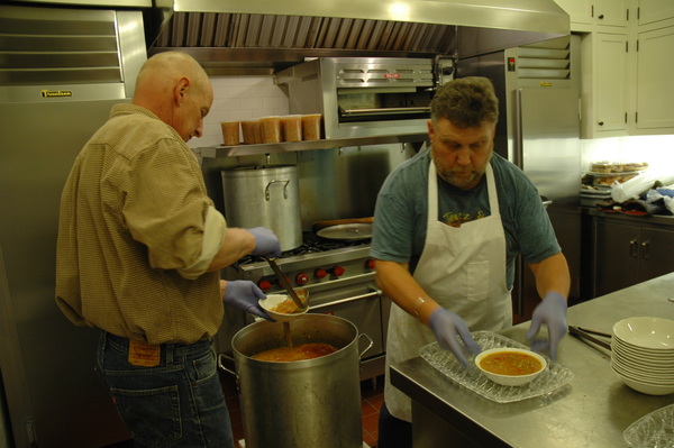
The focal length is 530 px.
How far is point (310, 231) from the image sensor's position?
153 inches

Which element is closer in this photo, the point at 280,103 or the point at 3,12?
the point at 3,12

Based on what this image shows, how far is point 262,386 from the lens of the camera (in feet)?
5.81

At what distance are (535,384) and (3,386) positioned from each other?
8.19ft

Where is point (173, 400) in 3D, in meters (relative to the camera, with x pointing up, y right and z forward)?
(-0.59, -0.55, 1.77)

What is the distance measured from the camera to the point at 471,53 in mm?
4176

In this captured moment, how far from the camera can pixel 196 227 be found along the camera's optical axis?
1511 millimetres

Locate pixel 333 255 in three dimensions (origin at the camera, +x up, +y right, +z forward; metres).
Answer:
(-0.19, -0.02, 3.15)

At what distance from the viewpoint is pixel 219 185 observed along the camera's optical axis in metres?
3.62

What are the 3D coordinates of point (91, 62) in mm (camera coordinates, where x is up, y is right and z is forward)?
(800, -1214, 2607)

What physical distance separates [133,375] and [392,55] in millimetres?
3179

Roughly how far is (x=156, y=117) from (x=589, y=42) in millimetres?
4087

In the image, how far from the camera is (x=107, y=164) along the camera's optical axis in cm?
157

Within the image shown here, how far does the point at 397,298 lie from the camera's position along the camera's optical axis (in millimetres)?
1796

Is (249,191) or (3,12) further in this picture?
(249,191)

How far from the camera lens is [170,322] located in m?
1.67

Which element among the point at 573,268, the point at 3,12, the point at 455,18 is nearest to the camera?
the point at 3,12

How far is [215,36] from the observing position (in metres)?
3.46

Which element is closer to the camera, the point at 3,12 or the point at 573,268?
the point at 3,12

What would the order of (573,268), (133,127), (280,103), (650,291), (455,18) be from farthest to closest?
(573,268)
(280,103)
(455,18)
(650,291)
(133,127)

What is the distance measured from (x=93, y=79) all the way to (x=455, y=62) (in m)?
2.69

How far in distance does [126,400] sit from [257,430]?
454 millimetres

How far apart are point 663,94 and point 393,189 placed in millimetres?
3800
